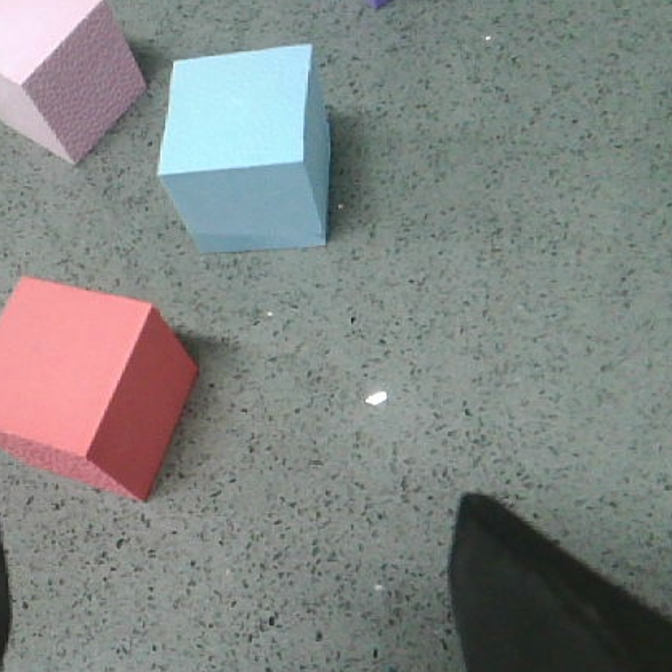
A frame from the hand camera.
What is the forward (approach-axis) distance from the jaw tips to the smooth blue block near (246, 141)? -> about 22.0cm
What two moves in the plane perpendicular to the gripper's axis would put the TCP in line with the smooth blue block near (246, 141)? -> 0.5cm to the right, 3.8cm up
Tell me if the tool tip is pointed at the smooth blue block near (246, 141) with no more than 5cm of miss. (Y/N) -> Y
